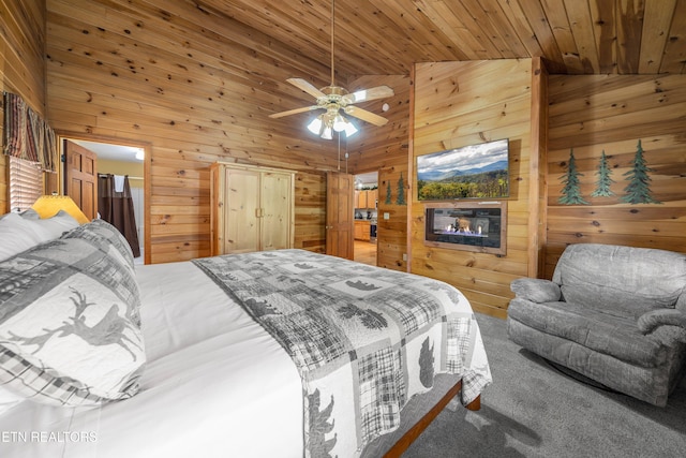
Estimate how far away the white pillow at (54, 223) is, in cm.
142.2
